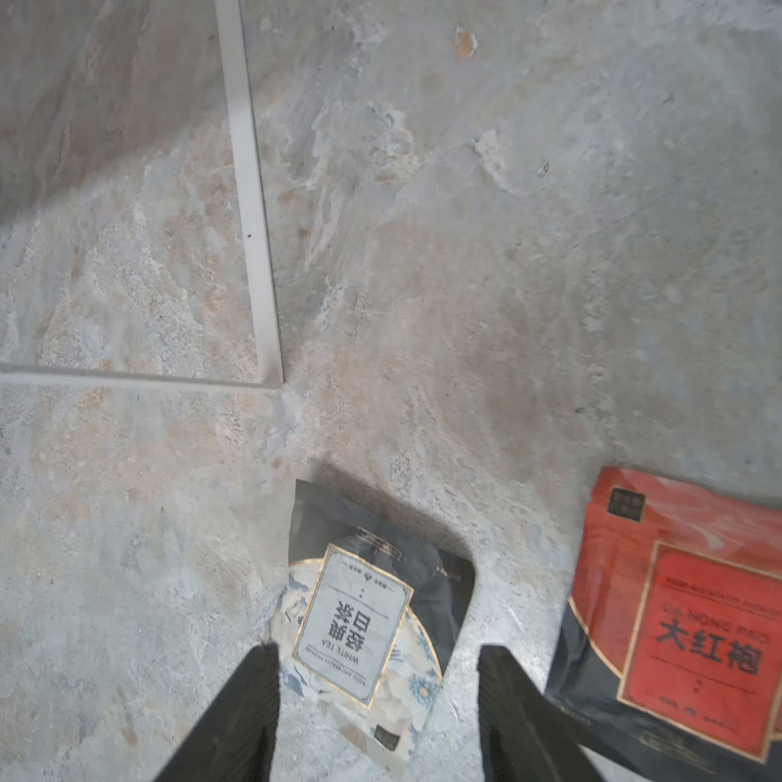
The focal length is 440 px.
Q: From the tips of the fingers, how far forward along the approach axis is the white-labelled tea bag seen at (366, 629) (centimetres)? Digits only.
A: 6.1
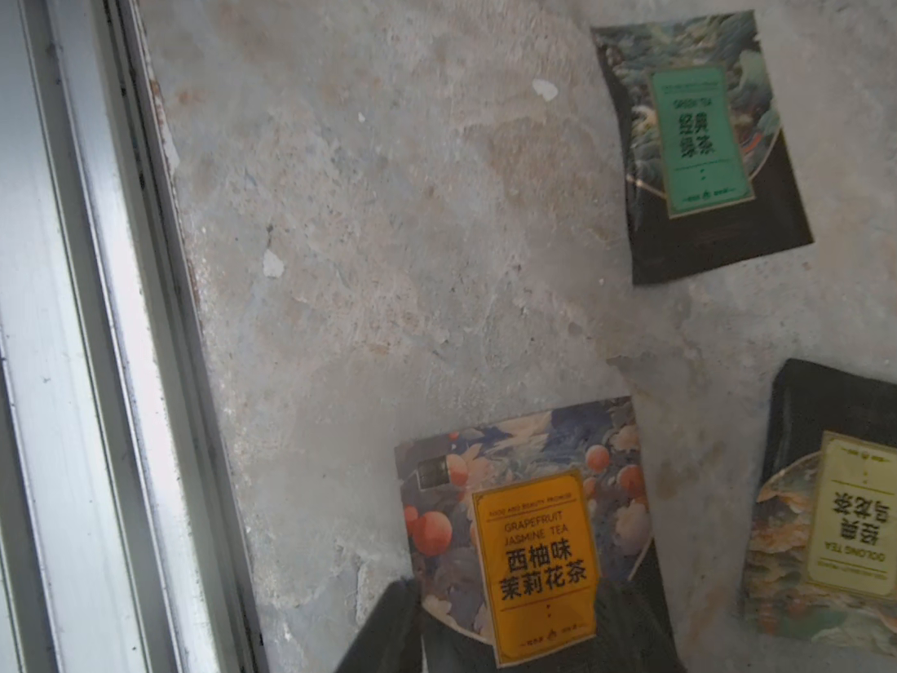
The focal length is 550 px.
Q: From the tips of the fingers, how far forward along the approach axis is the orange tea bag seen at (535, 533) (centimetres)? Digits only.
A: 6.3
